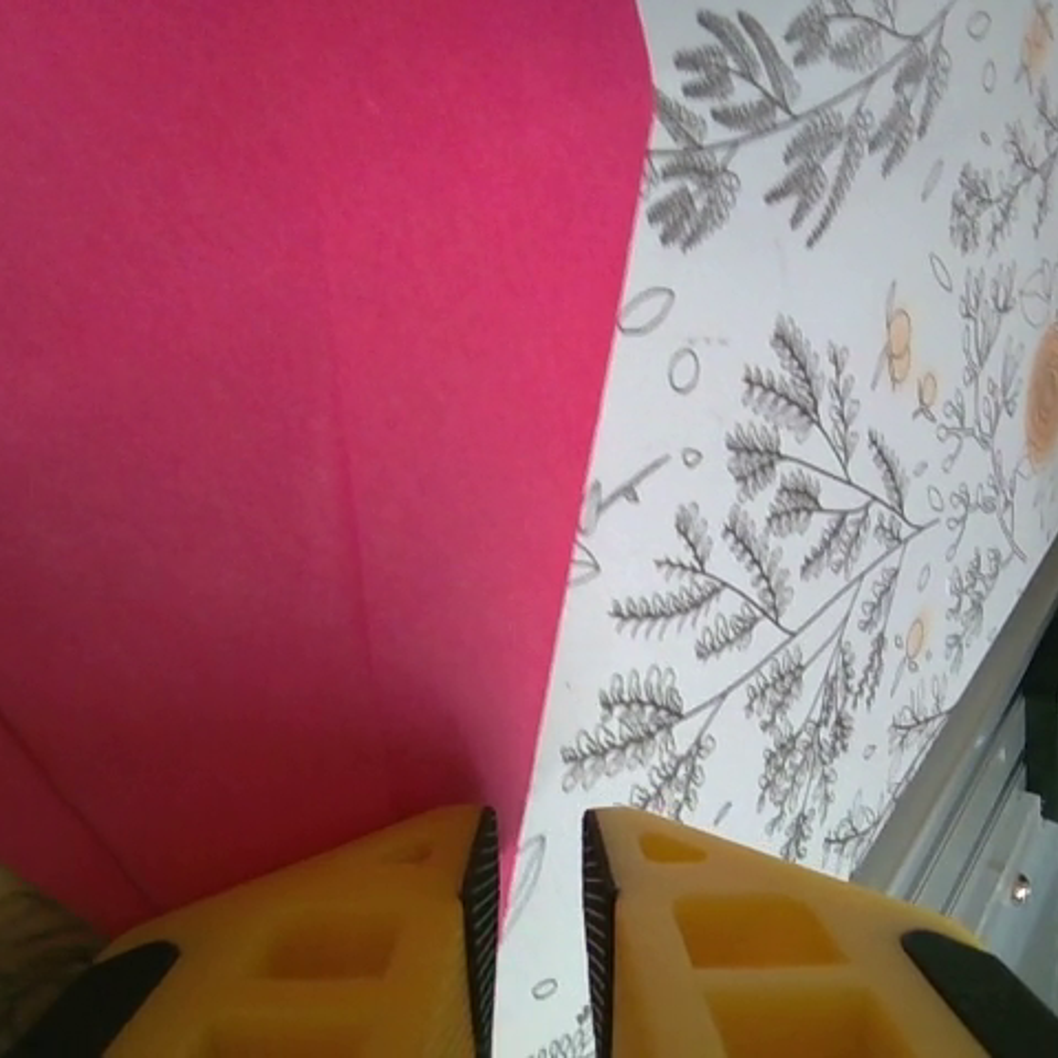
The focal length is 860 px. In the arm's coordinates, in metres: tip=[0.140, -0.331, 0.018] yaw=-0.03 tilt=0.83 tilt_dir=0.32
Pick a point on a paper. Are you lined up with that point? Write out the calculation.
Paper: pixel (210, 397)
Where the gripper would land if lowered straight down: (490, 818)
Offset right in the image ≈ -0.029 m
Offset up in the image ≈ 0.049 m
Image right, in the arm's axes = (cos(yaw), sin(yaw)) = (cos(-0.03), sin(-0.03)) = (1.000, -0.030)
Image up, in the arm's axes = (-sin(yaw), cos(yaw)) = (0.030, 1.000)
Move = offset right · image right + offset up · image up = -0.029 · (1.000, -0.030) + 0.049 · (0.030, 1.000) = (-0.028, 0.050) m
Target = tip + move = (0.140, -0.331) + (-0.028, 0.050) = (0.112, -0.281) m
Distance to move = √((-0.028)² + 0.050²) = 0.057 m
Lined up (within 0.02 m)? 0.057 ≥ 0.02, so no
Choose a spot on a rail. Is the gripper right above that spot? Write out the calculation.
Rail: pixel (975, 790)
Where the gripper would land if lowered straight down: (490, 818)
Offset right in the image ≈ 0.190 m
Offset up in the image ≈ -0.071 m (measured in the arm's xy plane; from this camera angle, the point appears above the landing spot)
Image right, in the arm's axes = (cos(yaw), sin(yaw)) = (cos(-0.03), sin(-0.03)) = (1.000, -0.030)
Image up, in the arm's axes = (-sin(yaw), cos(yaw)) = (0.030, 1.000)
Move = offset right · image right + offset up · image up = 0.190 · (1.000, -0.030) + (-0.071) · (0.030, 1.000) = (0.188, -0.077) m
Target = tip + move = (0.140, -0.331) + (0.188, -0.077) = (0.328, -0.408) m
Distance to move = √(0.188² + (-0.077)²) = 0.203 m
Lined up (within 0.02 m)? 0.203 ≥ 0.02, so no
